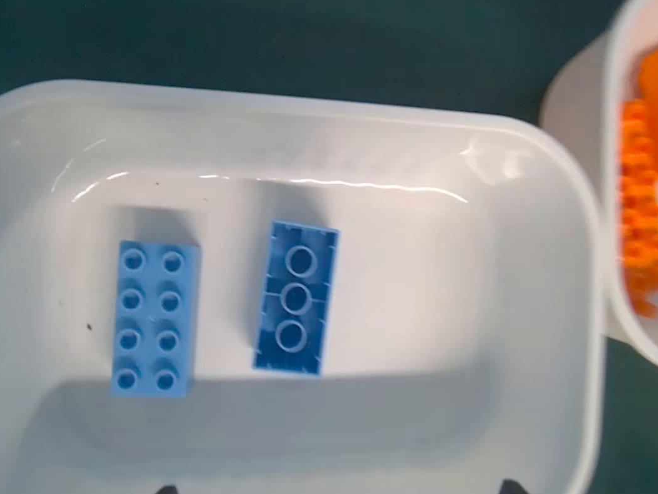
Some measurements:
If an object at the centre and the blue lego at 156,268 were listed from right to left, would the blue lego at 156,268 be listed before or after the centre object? after
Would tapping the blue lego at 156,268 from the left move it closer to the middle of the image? yes
